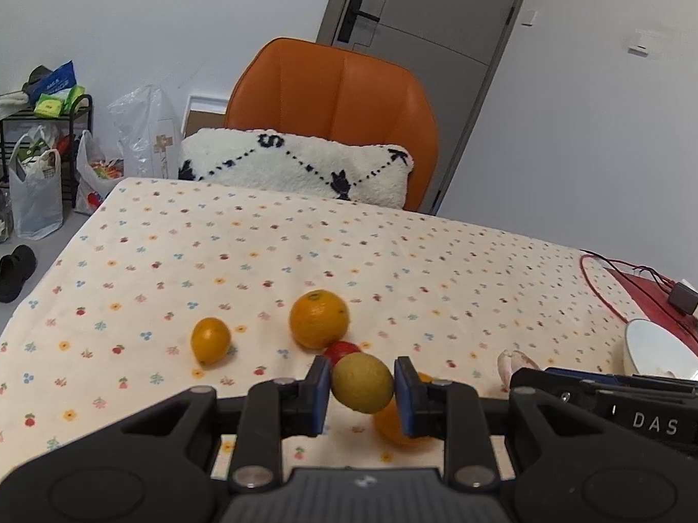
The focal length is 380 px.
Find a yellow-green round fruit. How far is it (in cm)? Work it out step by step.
Pixel: (362, 380)
Opposite edges: (347, 407), (377, 358)
Apparent span = sqrt((377 - 347)^2 + (407 - 358)^2) = 57 px
True span: about 2.2 cm
Depth = focal length * true span / apparent span = 380 * 2.2 / 57 = 14.7 cm
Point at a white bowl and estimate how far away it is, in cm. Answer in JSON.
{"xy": [660, 353], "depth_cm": 35.0}
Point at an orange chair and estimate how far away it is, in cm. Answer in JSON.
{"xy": [339, 98], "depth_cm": 79.5}
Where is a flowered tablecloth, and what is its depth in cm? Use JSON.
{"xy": [267, 262], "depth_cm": 30.6}
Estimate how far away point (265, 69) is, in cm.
66.8
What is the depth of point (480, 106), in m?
1.78
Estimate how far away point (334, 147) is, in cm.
73.6
